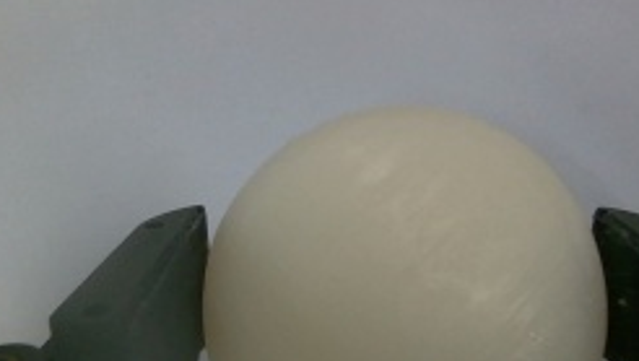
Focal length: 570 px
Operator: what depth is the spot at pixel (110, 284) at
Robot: 0.074 meters
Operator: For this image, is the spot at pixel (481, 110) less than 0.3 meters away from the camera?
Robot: yes
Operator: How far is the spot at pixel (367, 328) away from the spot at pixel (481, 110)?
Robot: 0.079 meters
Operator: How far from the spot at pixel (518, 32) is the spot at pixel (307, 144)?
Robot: 0.081 meters
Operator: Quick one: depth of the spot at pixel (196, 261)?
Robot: 0.091 meters
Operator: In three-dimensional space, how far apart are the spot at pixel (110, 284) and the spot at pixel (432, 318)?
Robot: 0.042 meters
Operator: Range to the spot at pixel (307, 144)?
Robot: 0.087 meters
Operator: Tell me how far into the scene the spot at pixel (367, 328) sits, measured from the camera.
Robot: 0.072 meters
